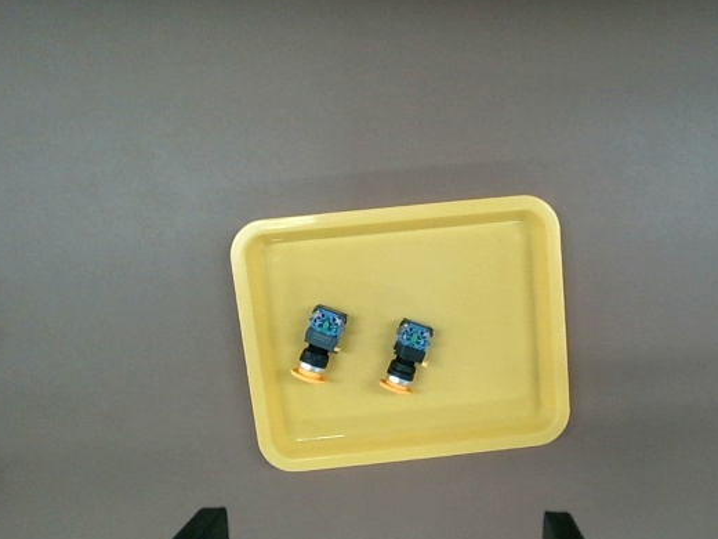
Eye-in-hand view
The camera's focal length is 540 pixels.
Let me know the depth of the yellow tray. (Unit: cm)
57.1 cm.
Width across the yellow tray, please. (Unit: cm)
33.2 cm.
